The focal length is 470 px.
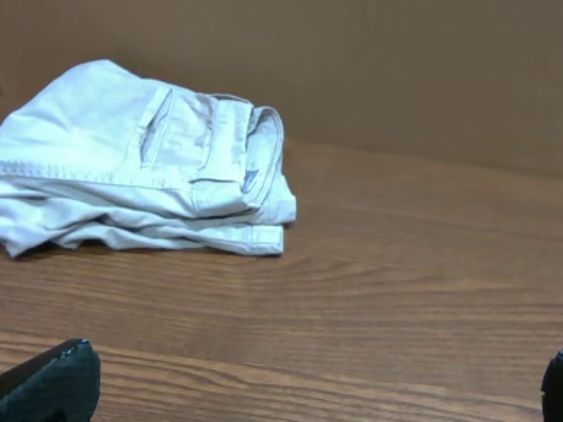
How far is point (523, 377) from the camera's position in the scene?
1.008 feet

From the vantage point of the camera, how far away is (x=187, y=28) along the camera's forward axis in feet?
1.81

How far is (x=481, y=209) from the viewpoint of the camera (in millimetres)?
498

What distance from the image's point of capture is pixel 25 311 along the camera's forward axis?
327 mm

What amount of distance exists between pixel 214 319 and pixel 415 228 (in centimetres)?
22.4

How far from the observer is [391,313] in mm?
351

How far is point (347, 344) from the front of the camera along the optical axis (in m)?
0.32

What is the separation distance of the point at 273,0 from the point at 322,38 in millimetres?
68

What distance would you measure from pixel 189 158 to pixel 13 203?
0.504 ft

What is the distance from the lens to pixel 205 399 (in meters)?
0.28

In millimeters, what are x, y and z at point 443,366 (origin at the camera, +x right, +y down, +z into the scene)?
(110, 105, 311)

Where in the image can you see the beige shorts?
(121,158)

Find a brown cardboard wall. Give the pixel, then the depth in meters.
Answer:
(440, 39), 0.519 meters

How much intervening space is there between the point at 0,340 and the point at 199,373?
12.4 centimetres

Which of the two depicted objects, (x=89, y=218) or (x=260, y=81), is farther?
(x=260, y=81)

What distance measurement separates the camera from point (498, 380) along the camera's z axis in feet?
1.00

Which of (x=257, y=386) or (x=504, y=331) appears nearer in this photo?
(x=257, y=386)

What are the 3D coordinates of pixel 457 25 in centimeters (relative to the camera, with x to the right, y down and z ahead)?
(19.8, -20.9, 50.7)

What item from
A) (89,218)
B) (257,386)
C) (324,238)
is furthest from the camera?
(324,238)
